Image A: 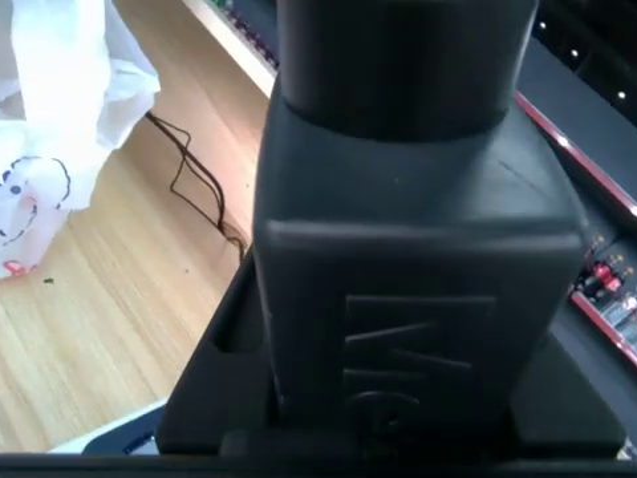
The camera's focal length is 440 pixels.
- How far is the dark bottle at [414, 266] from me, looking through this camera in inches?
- The dark bottle at [414, 266] lies at roughly 1.8 in from the camera.
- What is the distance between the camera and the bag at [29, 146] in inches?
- The range from the camera to the bag at [29, 146] is 10.1 in.
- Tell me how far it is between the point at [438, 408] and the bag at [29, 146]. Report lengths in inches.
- The distance of the point at [438, 408] from the bag at [29, 146] is about 11.0 in.
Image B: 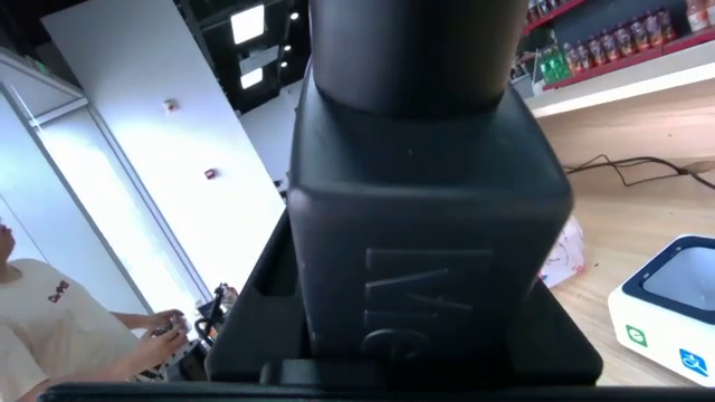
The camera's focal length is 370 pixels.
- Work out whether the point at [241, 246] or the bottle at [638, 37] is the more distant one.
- Of the pair the point at [241, 246] and the bottle at [638, 37], the one farther out is the point at [241, 246].
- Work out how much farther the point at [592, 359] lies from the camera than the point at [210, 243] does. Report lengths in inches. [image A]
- Along the optical axis, the point at [592, 359] is offset behind the point at [210, 243] by 53.0 in.
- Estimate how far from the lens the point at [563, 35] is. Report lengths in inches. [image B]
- Along the camera's viewing axis, the point at [563, 35] is 84.9 in out.
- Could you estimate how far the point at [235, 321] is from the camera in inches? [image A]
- Measured from the camera, the point at [235, 321] is 3.4 in away.
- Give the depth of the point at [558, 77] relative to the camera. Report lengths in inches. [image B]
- Along the camera's viewing axis, the point at [558, 77] is 80.2 in out.
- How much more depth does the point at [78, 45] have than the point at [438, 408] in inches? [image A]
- The distance from the camera to the point at [78, 45] exceeds that to the point at [438, 408] by 9.7 in.
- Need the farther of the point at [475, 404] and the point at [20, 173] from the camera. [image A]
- From the camera's viewpoint, the farther of the point at [475, 404] and the point at [20, 173] is the point at [20, 173].
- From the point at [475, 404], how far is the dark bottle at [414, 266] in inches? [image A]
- The vector from the point at [475, 404] to the dark bottle at [414, 266] has a length of 1.3 in.
